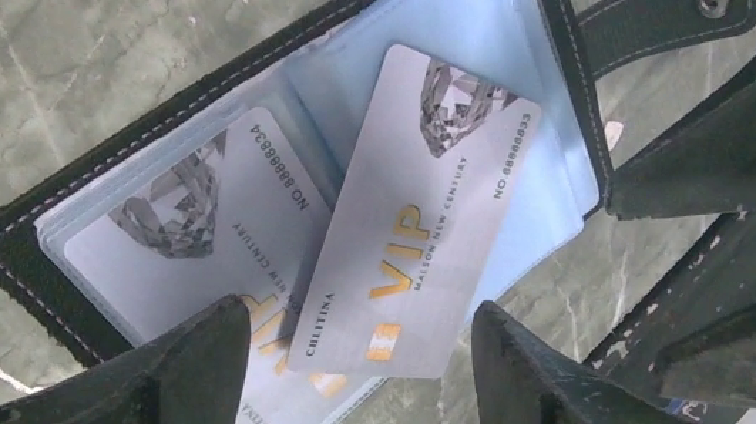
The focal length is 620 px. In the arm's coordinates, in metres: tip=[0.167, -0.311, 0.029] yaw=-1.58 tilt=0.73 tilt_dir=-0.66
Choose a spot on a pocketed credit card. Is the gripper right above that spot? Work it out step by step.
Pocketed credit card: pixel (449, 125)
Going straight down, the gripper lands at: (339, 293)
Gap right in the picture: about 0.031 m
Gap up in the picture: about 0.041 m
Picture right, in the arm's axes = (cos(yaw), sin(yaw)) = (cos(-1.58), sin(-1.58)) = (-0.009, -1.000)
Picture up, in the arm's axes = (-sin(yaw), cos(yaw)) = (1.000, -0.009)
Move = gap right * picture right + gap up * picture up = 0.031 * (-0.009, -1.000) + 0.041 * (1.000, -0.009) = (0.041, -0.031) m
Target = tip + move = (0.167, -0.311) + (0.041, -0.031) = (0.208, -0.342) m
Distance to move = sqrt(0.041^2 + (-0.031)^2) = 0.051 m
Lined up (within 0.02 m)? 0.051 >= 0.02, so no
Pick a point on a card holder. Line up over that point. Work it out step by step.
Card holder: pixel (466, 2)
Going straight down, the gripper lands at: (339, 293)
Gap right in the picture: about 0.035 m
Gap up in the picture: about 0.071 m
Picture right, in the arm's axes = (cos(yaw), sin(yaw)) = (cos(-1.58), sin(-1.58)) = (-0.009, -1.000)
Picture up, in the arm's axes = (-sin(yaw), cos(yaw)) = (1.000, -0.009)
Move = gap right * picture right + gap up * picture up = 0.035 * (-0.009, -1.000) + 0.071 * (1.000, -0.009) = (0.071, -0.036) m
Target = tip + move = (0.167, -0.311) + (0.071, -0.036) = (0.238, -0.347) m
Distance to move = sqrt(0.071^2 + (-0.036)^2) = 0.080 m
Lined up already (within 0.02 m)? 0.080 >= 0.02, so no
